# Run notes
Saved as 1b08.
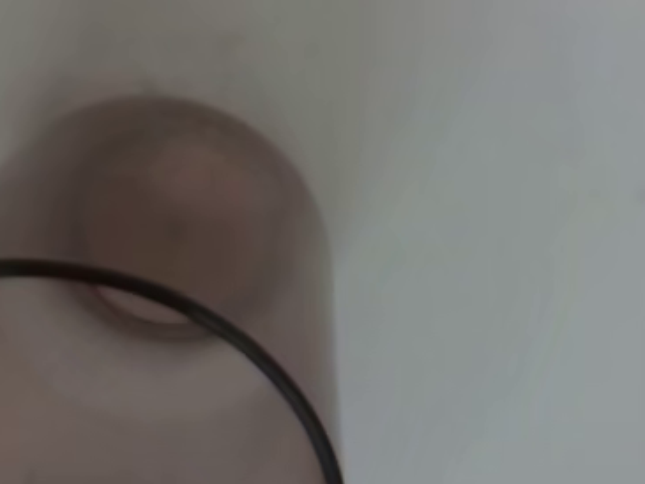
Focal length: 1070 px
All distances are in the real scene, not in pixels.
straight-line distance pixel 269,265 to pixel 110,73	2 inches
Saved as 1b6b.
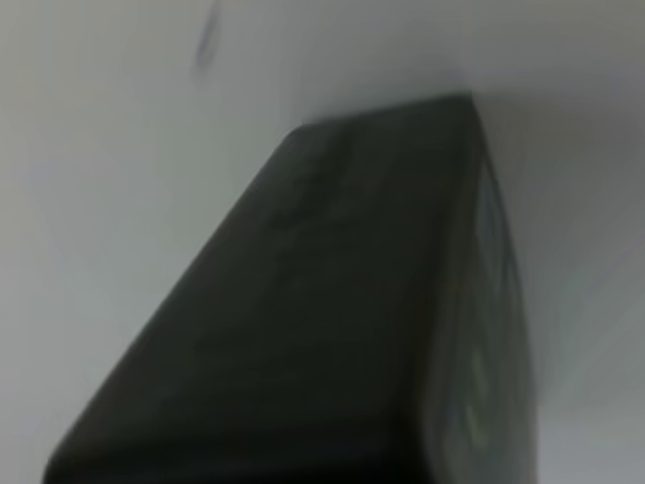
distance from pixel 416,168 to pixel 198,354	2 inches
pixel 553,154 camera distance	7 inches
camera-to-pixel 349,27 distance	7 inches
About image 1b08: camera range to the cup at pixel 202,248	9 inches
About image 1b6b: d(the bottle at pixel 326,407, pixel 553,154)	4 inches
